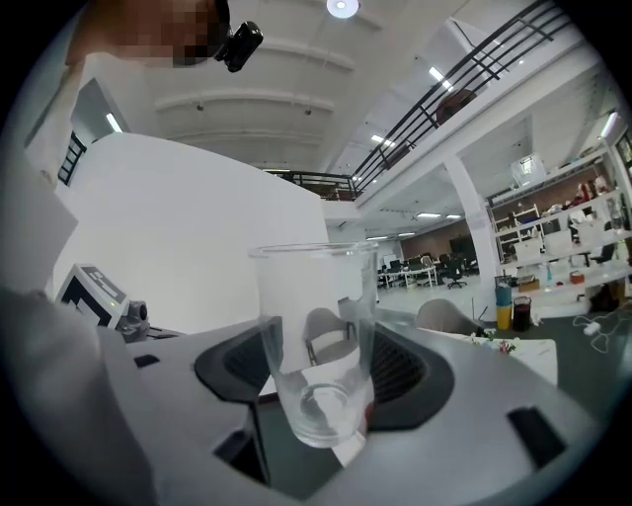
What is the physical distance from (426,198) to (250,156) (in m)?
6.33

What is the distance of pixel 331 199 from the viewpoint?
4.01 meters

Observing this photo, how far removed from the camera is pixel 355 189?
13.196 feet

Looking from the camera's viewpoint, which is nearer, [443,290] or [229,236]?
[229,236]

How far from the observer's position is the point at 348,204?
3660 mm

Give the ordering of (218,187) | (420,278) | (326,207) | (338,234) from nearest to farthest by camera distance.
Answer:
1. (218,187)
2. (326,207)
3. (338,234)
4. (420,278)

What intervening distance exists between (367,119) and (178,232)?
631.7 centimetres

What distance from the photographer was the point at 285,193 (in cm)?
152.6

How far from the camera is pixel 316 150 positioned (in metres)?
5.50

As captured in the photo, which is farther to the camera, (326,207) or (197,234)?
(326,207)

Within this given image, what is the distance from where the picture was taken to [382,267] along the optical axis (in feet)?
21.29

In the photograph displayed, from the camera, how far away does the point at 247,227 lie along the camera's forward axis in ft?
4.16

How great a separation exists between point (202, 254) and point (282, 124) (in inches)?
210.37

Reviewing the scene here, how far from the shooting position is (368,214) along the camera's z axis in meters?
3.58

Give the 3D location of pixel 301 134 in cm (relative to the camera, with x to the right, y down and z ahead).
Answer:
(-57.0, -423.2, 471.2)

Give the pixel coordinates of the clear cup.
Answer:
[316, 345]

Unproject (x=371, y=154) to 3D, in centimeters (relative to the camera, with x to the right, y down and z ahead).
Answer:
(134.6, -233.1, 319.5)

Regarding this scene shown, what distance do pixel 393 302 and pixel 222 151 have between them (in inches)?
312.50
